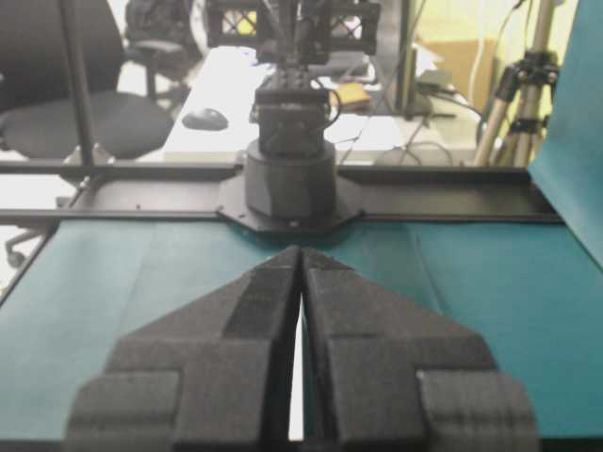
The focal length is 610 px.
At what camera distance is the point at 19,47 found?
1.612 meters

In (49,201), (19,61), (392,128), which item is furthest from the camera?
(19,61)

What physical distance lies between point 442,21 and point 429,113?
1.365 m

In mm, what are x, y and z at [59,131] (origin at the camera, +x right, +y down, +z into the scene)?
(-591, -258, 1521)

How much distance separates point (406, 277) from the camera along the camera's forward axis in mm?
601

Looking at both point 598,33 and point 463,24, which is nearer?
point 598,33

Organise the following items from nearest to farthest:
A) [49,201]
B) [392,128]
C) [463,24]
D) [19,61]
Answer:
[49,201], [392,128], [19,61], [463,24]

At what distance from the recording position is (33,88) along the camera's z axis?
1.680 m

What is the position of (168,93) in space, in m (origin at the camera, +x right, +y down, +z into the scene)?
(-0.542, -0.592, 2.563)

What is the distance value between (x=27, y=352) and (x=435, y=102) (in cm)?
115.8

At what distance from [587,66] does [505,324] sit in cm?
27.8

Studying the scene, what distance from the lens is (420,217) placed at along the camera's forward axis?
0.708 meters

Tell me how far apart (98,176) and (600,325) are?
2.022 ft

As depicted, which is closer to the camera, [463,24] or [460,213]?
[460,213]

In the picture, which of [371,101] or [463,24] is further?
[463,24]

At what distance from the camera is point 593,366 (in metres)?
0.492

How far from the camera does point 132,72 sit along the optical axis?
2.588 metres

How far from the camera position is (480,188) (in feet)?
2.622

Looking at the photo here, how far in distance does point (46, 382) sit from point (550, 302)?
0.445 metres

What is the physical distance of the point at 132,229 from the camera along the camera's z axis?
692 mm

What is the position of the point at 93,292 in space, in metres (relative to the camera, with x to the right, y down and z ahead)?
(-0.195, 0.055, 0.584)

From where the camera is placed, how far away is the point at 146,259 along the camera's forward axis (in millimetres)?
629

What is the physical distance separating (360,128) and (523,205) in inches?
20.67
